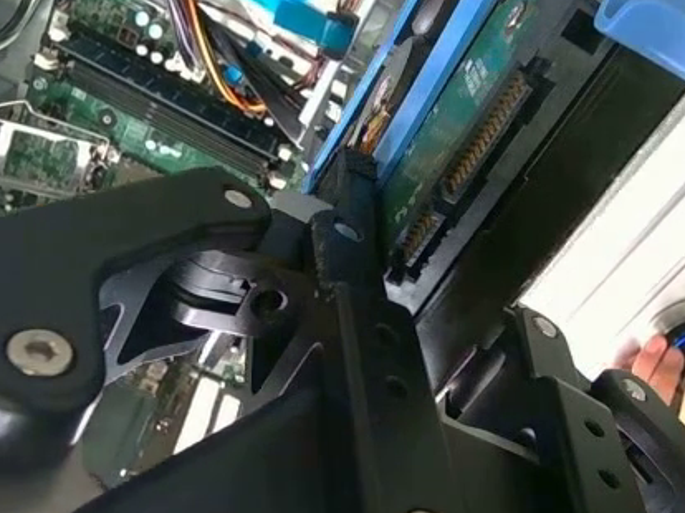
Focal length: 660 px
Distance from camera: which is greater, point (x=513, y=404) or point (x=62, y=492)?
Point (x=513, y=404).

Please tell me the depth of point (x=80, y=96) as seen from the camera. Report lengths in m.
0.404 m.

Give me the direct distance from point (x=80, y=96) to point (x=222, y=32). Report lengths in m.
0.125 m.

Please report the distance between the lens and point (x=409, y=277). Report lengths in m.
0.127 m.

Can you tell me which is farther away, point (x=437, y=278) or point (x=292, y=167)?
Point (x=292, y=167).

